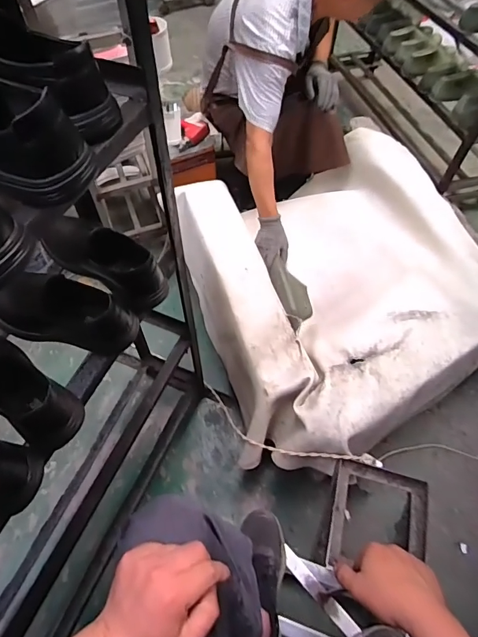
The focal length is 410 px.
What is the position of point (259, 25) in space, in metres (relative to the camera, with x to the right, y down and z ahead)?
(0.055, -0.808, 1.085)

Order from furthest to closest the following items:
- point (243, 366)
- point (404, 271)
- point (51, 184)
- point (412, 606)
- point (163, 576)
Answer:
point (404, 271)
point (243, 366)
point (412, 606)
point (163, 576)
point (51, 184)

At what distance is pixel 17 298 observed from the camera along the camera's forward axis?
0.600m

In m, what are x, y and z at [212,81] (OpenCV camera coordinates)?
(-0.088, -0.782, 1.297)

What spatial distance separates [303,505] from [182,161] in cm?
115.0

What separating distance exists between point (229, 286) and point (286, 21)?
28.47 inches

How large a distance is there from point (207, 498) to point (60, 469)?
1.424 feet

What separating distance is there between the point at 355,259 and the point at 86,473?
0.963m

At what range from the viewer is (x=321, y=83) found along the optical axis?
1292mm

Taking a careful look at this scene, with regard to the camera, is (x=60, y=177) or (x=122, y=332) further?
(x=122, y=332)

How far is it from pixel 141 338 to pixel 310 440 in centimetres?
52.3

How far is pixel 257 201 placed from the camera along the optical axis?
1246 mm

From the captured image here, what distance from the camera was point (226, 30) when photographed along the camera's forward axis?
3.832 ft

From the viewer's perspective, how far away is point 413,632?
469 mm

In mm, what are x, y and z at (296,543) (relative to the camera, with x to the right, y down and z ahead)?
(147, 593, 1159)

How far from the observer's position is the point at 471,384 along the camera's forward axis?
1.373 m

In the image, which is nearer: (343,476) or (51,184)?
(51,184)

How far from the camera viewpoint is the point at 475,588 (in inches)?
44.64

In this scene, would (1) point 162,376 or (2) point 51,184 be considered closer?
(2) point 51,184

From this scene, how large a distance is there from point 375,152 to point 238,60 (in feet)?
1.835

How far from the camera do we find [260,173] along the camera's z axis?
47.13 inches

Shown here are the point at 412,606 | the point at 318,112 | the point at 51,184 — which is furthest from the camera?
the point at 318,112

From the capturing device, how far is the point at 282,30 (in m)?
1.058
